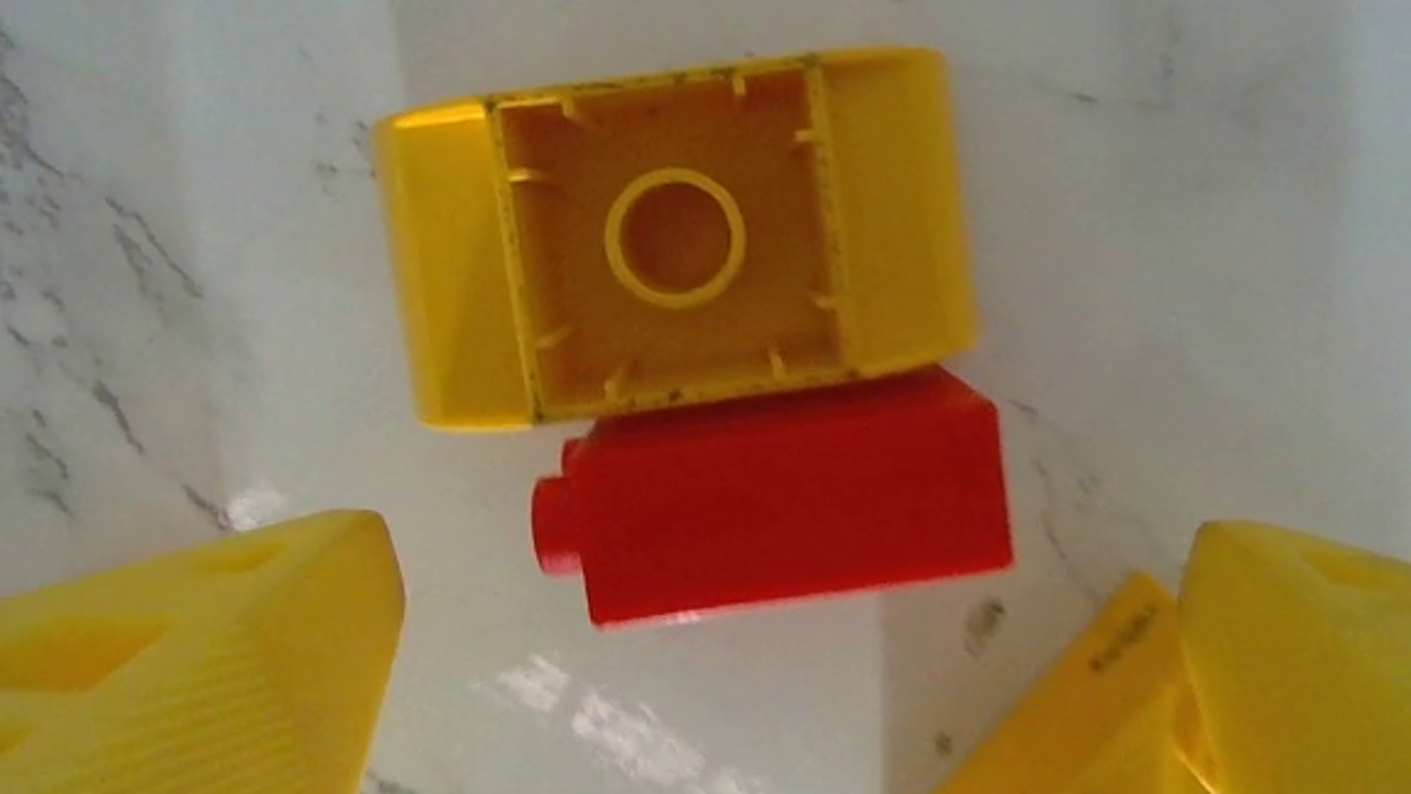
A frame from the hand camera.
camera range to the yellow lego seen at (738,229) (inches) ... 4
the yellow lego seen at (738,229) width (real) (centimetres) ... 3
